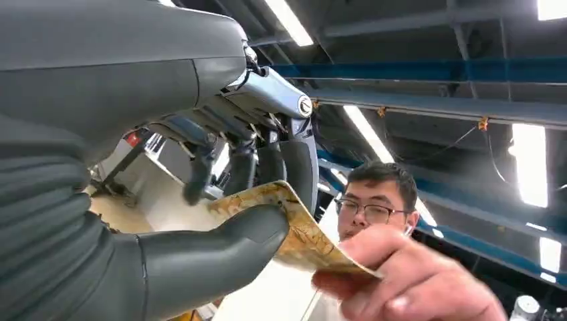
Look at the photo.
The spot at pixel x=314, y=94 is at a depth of 323.9 centimetres.
